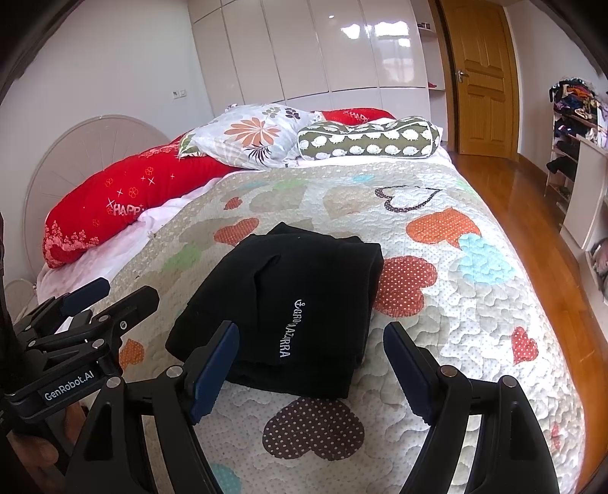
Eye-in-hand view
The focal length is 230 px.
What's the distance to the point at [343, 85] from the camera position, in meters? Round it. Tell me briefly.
From the lens, the point at [343, 85] is about 1.59 m away.
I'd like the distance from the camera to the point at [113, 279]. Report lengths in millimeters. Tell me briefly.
In camera coordinates, the point at [113, 279] has a depth of 400 mm.
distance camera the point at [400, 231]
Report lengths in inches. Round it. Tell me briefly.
From the viewpoint of this photo, the point at [400, 231] is 12 in away.
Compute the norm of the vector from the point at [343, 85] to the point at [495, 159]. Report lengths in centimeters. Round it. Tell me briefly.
Going straight from the point at [343, 85] to the point at [495, 159] covers 192 cm.
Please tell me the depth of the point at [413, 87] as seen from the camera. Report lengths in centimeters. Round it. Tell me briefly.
The point at [413, 87] sits 142 cm from the camera.
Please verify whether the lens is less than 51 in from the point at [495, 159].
No
